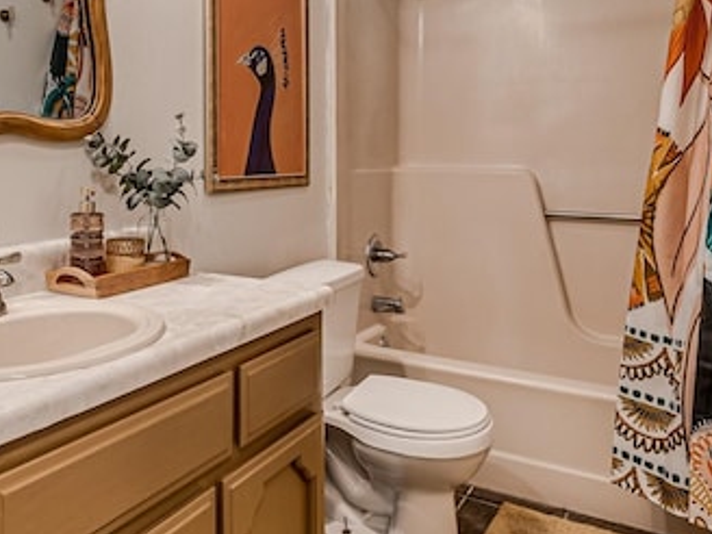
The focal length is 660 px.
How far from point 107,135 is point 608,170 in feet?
6.51

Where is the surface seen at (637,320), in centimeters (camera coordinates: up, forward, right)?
(-14, 210, 83)

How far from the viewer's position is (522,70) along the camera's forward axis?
279 centimetres

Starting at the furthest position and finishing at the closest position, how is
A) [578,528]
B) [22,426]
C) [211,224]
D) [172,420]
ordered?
[578,528], [211,224], [172,420], [22,426]

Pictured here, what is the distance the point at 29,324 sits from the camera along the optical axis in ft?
4.10

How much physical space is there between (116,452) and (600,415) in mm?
1823

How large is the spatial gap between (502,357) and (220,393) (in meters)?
1.80

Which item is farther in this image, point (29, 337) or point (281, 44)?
point (281, 44)

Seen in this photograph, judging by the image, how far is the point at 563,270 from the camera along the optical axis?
282 centimetres

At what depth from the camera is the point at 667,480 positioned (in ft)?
6.79

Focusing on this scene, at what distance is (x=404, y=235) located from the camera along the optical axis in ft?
9.79

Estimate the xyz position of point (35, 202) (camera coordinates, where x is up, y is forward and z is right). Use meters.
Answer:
(0.14, 1.41, -0.71)

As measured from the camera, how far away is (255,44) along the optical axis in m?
2.04

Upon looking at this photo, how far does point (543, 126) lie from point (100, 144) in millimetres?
1907

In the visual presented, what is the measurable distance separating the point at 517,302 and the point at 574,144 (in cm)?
69

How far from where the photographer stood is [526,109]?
281 cm

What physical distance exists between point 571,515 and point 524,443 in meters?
0.25

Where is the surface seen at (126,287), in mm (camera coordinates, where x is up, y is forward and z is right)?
(-41, 1451, -510)

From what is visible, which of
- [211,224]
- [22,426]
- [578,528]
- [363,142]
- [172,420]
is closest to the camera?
[22,426]

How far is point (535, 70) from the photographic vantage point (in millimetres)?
2770

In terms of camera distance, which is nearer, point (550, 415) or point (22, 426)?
point (22, 426)

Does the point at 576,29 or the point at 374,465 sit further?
the point at 576,29

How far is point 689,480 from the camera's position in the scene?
202cm
